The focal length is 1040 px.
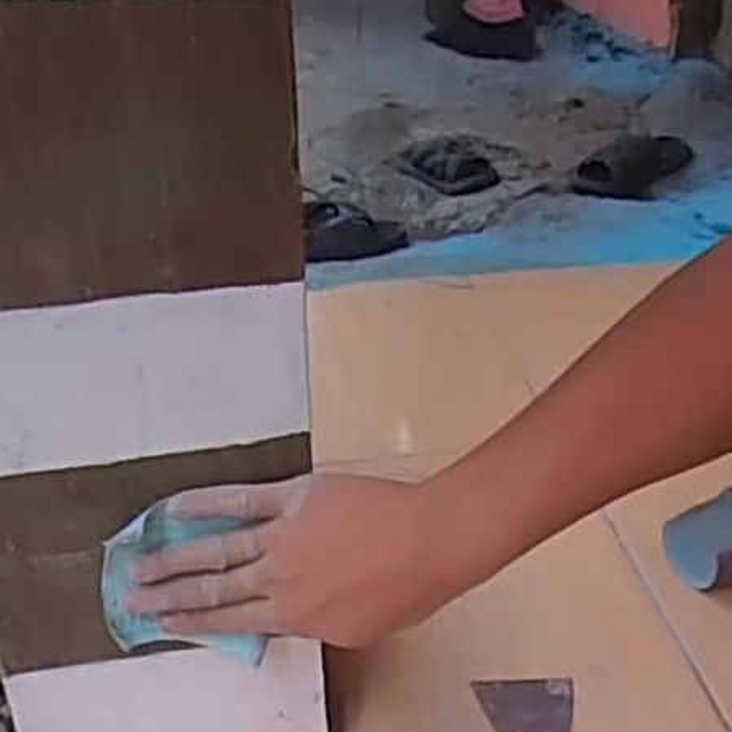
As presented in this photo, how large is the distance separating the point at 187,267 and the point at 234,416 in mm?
85

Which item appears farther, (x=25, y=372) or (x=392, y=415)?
(x=392, y=415)

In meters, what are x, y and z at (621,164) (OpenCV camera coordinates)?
(0.456, -0.358, 1.884)

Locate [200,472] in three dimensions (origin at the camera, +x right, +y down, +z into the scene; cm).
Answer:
(-8.6, 5.5, 53.4)

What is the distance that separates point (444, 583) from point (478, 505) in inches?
1.77

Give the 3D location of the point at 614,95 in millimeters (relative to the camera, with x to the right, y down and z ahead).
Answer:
(552, -597, 2352)

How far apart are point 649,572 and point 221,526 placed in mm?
429

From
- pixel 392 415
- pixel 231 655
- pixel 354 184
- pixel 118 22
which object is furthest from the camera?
pixel 354 184

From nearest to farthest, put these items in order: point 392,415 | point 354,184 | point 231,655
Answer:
point 231,655 < point 392,415 < point 354,184

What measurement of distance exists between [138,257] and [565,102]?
200.2 cm

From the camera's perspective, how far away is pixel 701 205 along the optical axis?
177.2cm

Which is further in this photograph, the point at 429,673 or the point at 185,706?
the point at 429,673

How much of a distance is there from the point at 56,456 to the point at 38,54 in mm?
192

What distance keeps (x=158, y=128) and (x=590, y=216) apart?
4.487 feet

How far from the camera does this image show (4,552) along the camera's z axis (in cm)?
53.6

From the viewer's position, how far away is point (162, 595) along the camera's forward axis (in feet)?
1.805

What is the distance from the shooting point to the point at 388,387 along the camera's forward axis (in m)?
1.143

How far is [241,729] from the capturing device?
63.1cm

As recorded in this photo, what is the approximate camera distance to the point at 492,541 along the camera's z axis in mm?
499

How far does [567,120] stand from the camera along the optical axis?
2.225 m

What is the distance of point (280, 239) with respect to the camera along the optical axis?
47.7 centimetres

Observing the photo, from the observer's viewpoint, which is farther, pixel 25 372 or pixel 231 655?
pixel 231 655

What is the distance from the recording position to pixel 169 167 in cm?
45.6
